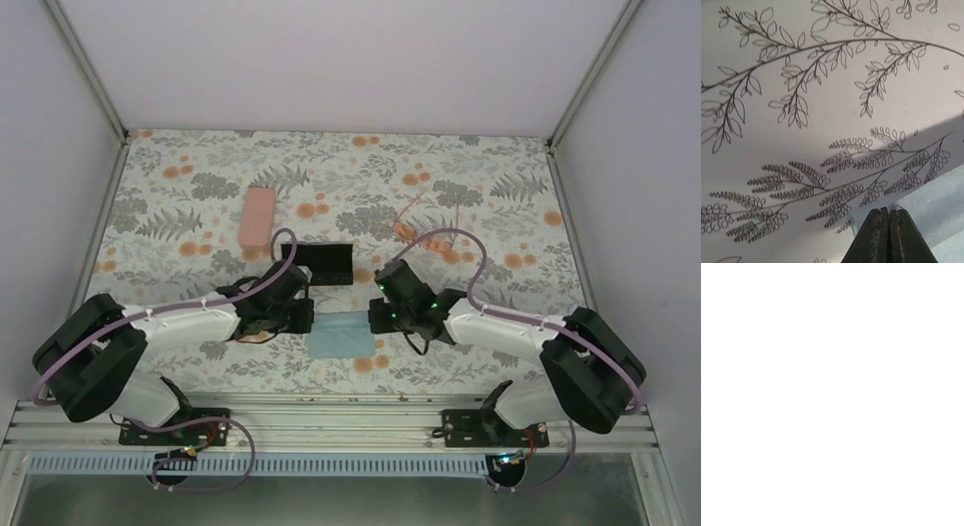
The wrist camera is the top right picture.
What distance separates the spot at pixel (899, 109) from the camera? Tell me briefly.
Around 11.8 centimetres.

What is the distance between the camera and the spot at pixel (844, 35)? Tell me briefly.
It's roughly 11.0 centimetres from the lens.

camera to the spot at pixel (725, 228) distance pls
Tell me briefly.
10.6 centimetres from the camera.

Please tell me the depth of the spot at pixel (845, 24) as seen from the camera. Tell me briefly.
The spot at pixel (845, 24) sits about 11.0 centimetres away.

Estimate depth: the spot at pixel (824, 75). Tell me briefly.
11.0 centimetres, roughly.

